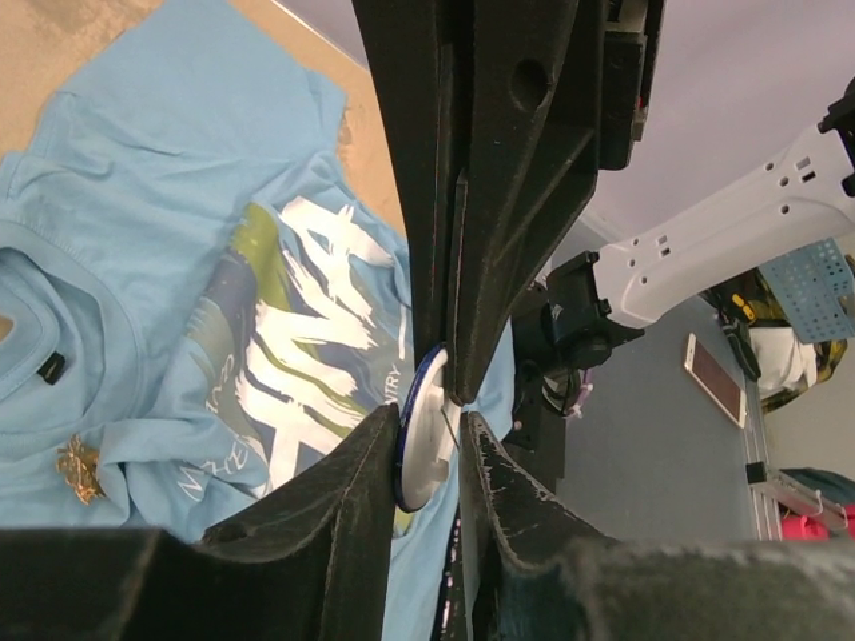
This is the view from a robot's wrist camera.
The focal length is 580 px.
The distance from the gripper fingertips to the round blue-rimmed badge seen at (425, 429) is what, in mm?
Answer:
13 mm
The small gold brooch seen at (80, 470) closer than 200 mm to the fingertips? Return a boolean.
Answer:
false
